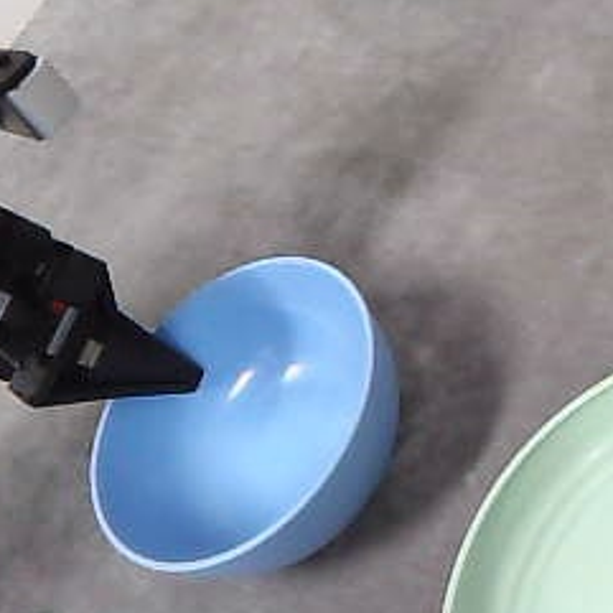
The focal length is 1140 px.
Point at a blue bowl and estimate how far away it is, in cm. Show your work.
Location: (232, 476)
Edge pixels: (158, 568), (351, 284)
Apparent size = √((351 - 158)² + (568 - 284)²) = 343 px
Real size ≈ 13.2 cm
Distance = focal length × real size / apparent size = 1140 × 13.2 / 343 = 43.9 cm
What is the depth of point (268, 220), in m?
0.581
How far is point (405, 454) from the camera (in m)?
0.463
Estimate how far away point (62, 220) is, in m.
0.665
